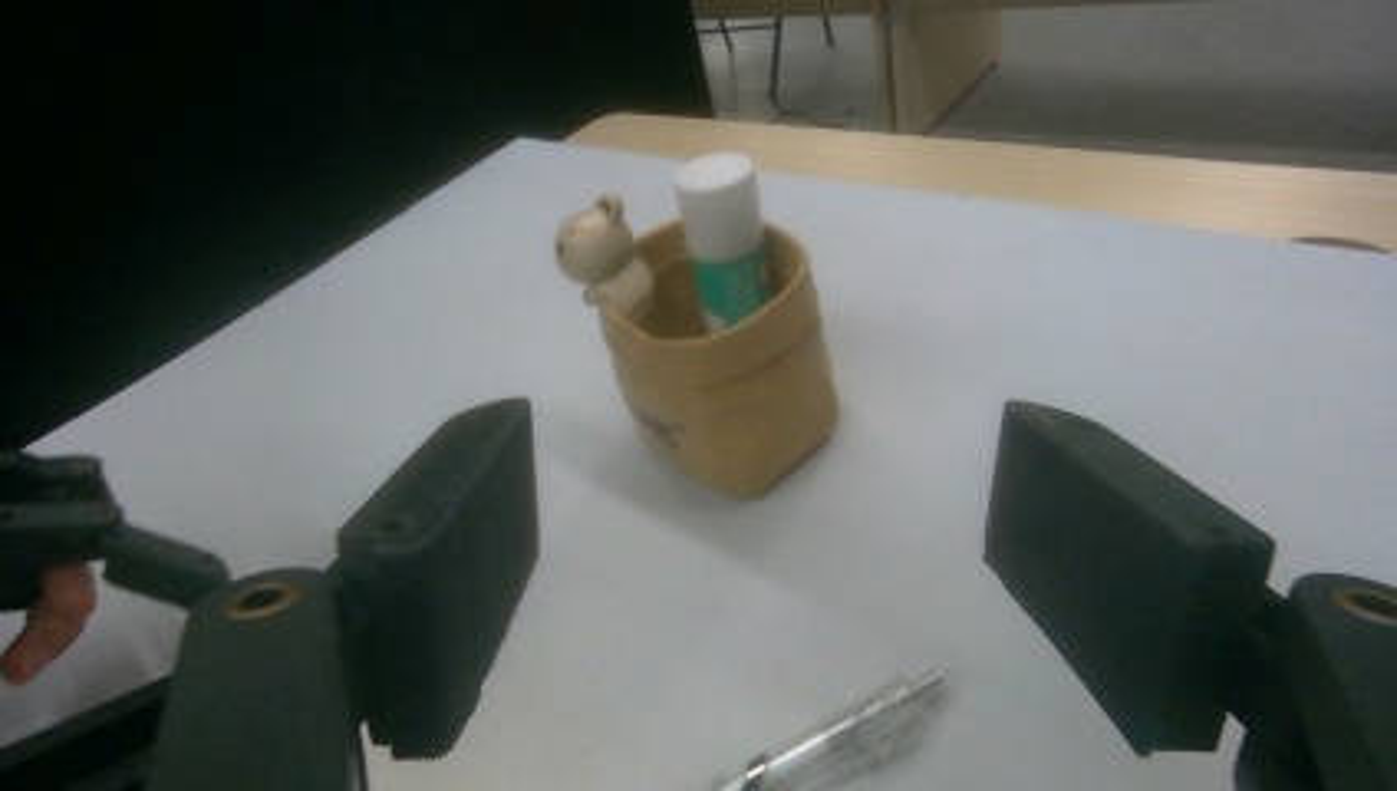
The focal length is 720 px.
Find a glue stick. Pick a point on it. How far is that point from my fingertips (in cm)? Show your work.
Where the fingertips would meet: at (754, 437), depth ≈ 11.2 cm
Glue stick: at (716, 182), depth ≈ 22.0 cm
Forward = object depth - fingertip depth = 22.0 - 11.2 = 10.8 cm
Right of the fingertips ≈ -0.3 cm
Down from the fingertips ≈ -7.2 cm
Straight-line distance = √(forward² + right² + down²) = √(10.8² + (-0.3)² + (-7.2)²) = 13.0 cm
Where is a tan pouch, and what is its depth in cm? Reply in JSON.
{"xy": [729, 390], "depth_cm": 22.8}
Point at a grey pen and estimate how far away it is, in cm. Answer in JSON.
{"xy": [864, 733], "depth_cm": 19.0}
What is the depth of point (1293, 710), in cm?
6.0
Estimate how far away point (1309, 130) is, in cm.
148.3
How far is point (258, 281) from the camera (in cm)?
99.0
